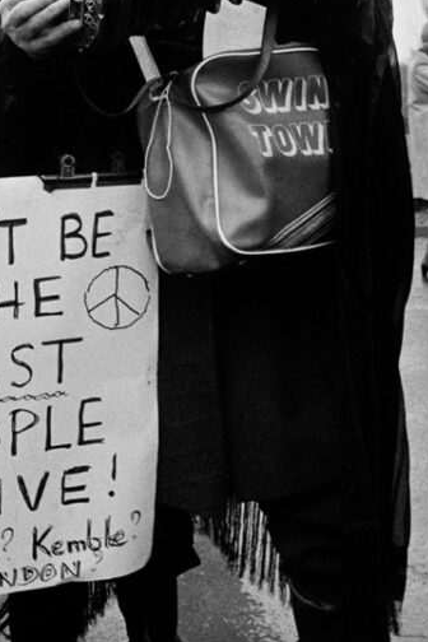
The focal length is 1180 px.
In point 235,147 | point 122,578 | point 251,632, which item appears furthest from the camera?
point 251,632

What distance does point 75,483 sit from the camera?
2.28 m

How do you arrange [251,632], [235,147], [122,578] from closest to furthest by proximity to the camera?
[235,147] < [122,578] < [251,632]

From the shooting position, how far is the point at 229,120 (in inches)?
80.4

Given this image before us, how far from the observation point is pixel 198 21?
2.16 metres

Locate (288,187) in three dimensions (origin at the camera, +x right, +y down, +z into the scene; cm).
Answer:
(13, -23, 207)

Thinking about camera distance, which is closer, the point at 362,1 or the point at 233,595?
the point at 362,1

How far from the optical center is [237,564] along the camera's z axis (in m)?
2.56

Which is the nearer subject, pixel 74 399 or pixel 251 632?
pixel 74 399

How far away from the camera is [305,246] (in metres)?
2.11

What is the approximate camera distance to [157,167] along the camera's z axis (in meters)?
2.06

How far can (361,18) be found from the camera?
6.93 ft

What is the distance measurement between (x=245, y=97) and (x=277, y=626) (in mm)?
1565

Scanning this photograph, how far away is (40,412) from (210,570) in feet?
4.50

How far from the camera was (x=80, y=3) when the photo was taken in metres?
1.88

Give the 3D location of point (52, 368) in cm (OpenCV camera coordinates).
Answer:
(-31, 9, 224)

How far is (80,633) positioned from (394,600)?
2.12 ft

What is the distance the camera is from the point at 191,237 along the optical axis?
207 cm

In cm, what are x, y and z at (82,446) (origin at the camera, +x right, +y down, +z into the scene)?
(-25, 24, 228)

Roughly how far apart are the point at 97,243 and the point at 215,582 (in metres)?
1.47

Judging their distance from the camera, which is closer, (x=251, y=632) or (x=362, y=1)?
(x=362, y=1)

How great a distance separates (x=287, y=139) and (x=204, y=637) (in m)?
1.47

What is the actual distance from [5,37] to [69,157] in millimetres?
254
